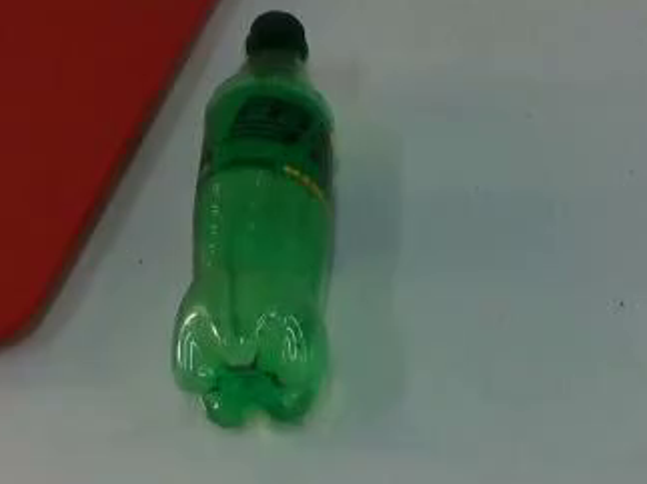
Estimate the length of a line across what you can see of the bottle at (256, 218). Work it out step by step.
Physical size ≈ 5.7 cm
Edge pixels: (194, 216), (330, 221)
Size in pixels = sqrt((330 - 194)^2 + (221 - 216)^2) = 136 px
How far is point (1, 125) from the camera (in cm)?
63.4
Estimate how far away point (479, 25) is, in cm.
67.0
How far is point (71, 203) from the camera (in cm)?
59.0
